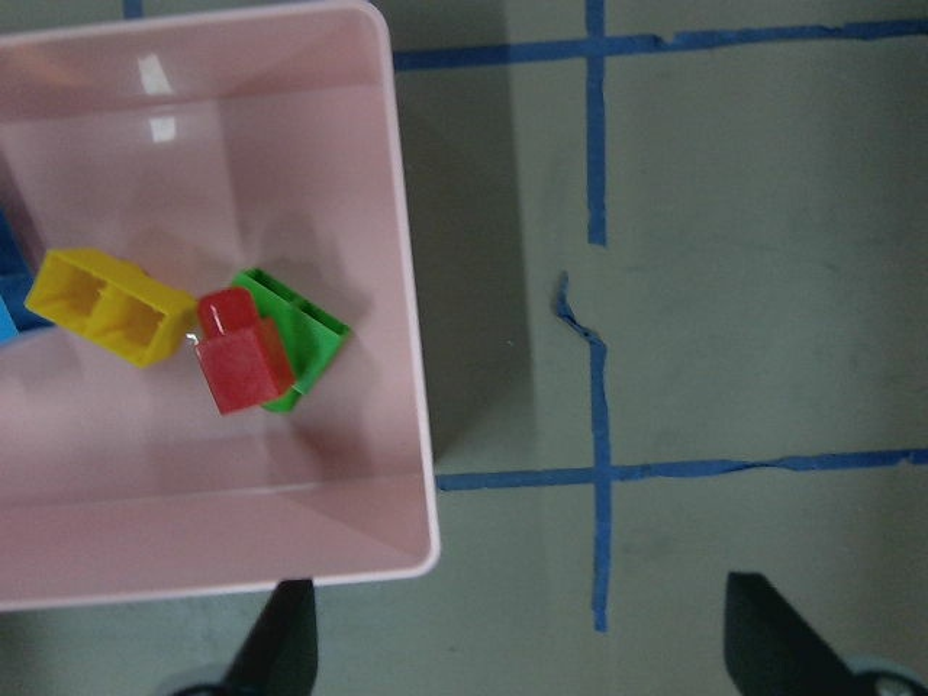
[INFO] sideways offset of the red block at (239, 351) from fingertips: Left by 12.0 centimeters
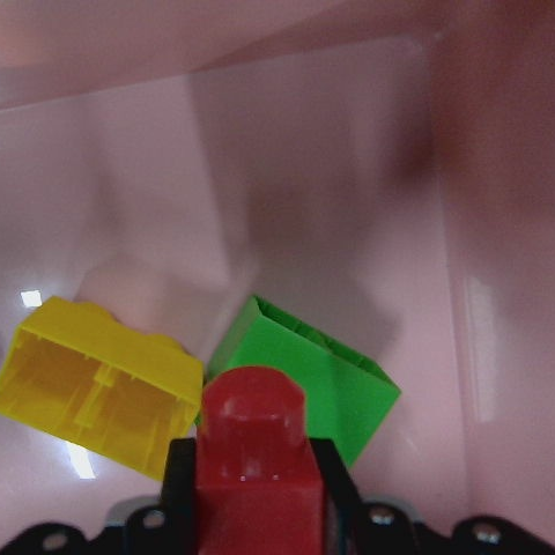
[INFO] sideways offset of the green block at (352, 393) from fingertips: Right by 3.8 centimeters
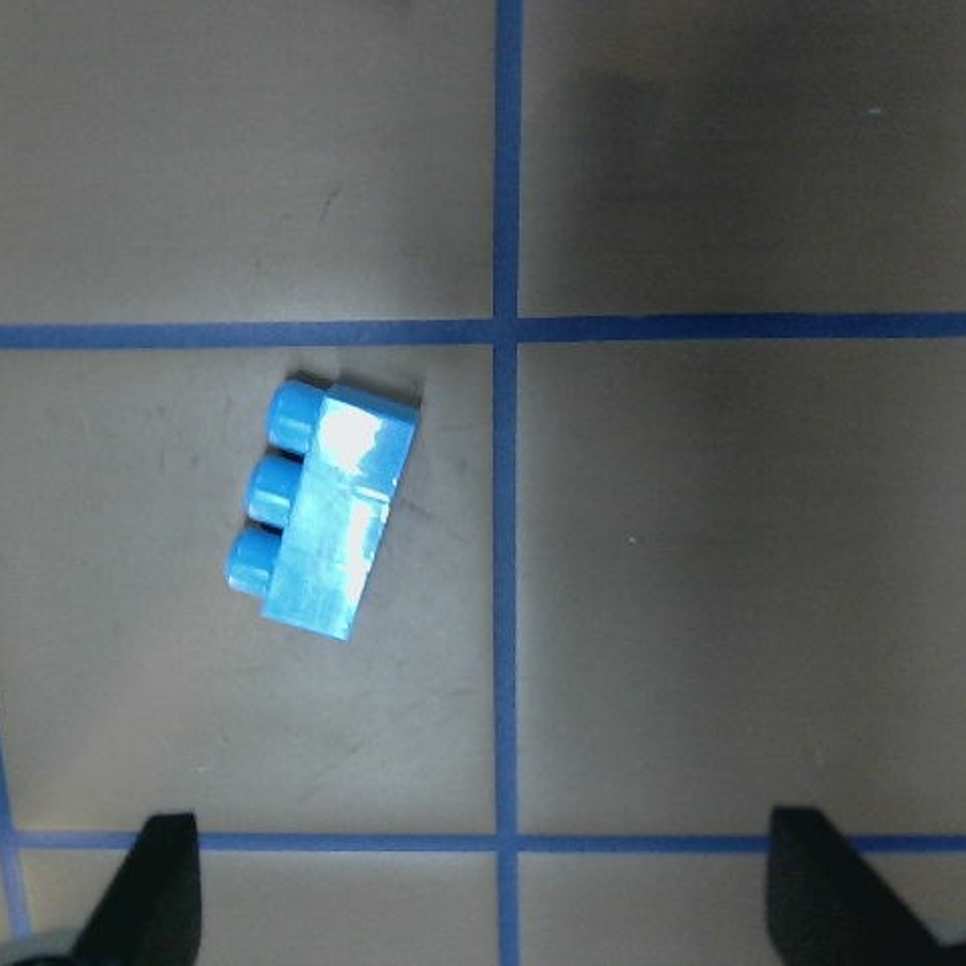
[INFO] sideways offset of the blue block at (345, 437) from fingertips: Left by 4.2 centimeters
